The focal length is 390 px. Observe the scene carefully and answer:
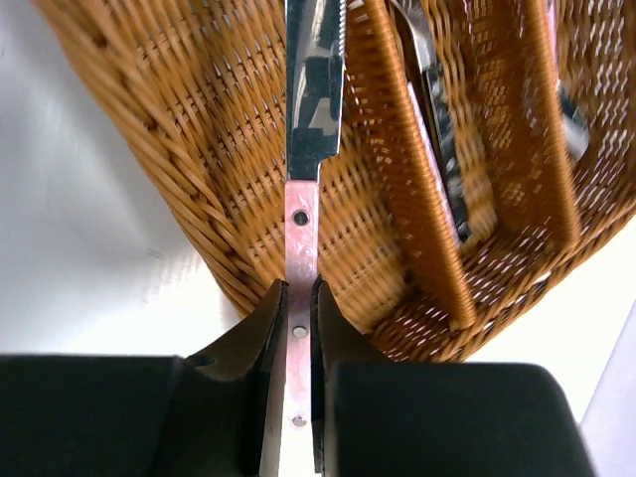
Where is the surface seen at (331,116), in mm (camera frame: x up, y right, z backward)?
(39, 4, -120)

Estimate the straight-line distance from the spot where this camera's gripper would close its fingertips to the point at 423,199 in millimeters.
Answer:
78

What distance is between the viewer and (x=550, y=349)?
38.0 centimetres

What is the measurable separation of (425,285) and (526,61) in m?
0.134

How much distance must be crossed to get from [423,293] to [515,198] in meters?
0.088

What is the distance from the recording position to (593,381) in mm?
440

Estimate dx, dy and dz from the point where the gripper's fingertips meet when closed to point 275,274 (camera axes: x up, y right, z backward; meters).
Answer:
(0.000, -0.017, -0.067)

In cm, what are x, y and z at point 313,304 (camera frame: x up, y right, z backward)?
(-1.8, -0.1, -12.0)

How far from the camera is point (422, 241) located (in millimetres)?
213

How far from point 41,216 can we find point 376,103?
157 mm

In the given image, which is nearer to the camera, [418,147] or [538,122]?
[418,147]

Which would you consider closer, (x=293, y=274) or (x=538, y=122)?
(x=293, y=274)

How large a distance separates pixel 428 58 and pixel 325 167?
3.25 inches

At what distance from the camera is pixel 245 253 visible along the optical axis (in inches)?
6.04

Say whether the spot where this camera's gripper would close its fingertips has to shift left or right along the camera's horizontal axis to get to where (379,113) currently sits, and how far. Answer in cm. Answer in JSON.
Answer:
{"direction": "right", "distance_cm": 3.5}

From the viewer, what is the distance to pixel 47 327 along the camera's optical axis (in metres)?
0.181

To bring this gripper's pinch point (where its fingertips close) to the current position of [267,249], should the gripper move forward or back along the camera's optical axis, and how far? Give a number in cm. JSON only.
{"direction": "forward", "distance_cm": 6.1}

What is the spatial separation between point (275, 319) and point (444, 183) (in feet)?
0.574

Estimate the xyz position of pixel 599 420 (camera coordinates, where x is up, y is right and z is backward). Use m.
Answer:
(-0.201, 0.321, -0.439)

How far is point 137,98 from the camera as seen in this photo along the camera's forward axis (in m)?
0.121

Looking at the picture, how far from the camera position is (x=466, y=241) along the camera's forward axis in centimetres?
27.1

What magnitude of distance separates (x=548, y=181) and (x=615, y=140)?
9.7cm

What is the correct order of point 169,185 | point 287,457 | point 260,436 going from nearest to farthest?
point 260,436 < point 169,185 < point 287,457

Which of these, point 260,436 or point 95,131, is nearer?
point 260,436

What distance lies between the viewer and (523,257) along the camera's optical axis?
254 millimetres

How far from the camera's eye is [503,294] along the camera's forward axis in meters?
0.237

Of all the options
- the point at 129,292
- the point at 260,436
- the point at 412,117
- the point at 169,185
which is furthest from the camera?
the point at 129,292
